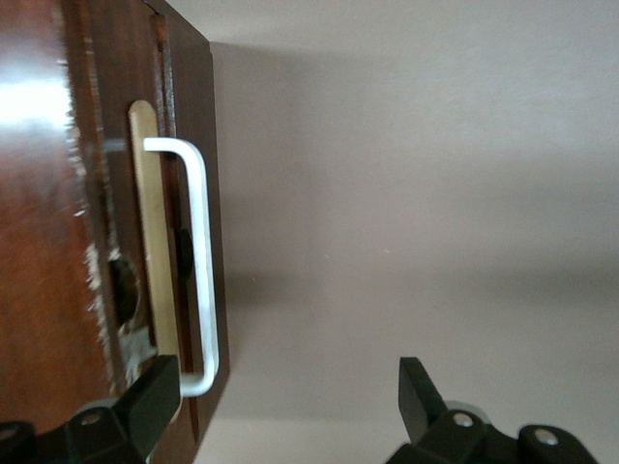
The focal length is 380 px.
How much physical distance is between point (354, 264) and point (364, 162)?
10.5cm

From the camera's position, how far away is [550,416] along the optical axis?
42.1cm

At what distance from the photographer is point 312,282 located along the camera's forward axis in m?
0.399

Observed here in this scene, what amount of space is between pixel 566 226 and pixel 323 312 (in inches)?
10.34

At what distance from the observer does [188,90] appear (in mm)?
284

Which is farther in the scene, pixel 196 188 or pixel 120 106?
pixel 196 188

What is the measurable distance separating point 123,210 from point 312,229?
0.216 m

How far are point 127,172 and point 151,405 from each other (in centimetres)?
12.5

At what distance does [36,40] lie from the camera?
153mm

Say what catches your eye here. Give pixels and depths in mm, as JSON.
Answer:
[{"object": "handle", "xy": [198, 251], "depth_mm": 225}]

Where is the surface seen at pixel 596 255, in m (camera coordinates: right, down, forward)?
(0.290, 0.020, 0.379)

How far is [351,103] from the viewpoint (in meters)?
0.358

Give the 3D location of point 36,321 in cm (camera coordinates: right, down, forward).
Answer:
(-13.6, 4.2, 18.2)

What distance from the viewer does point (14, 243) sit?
0.173 m

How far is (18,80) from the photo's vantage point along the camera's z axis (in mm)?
156

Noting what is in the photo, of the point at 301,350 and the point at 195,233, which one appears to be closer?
the point at 195,233

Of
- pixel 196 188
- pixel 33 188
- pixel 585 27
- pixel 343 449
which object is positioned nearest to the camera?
pixel 33 188

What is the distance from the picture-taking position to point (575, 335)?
39.9 cm
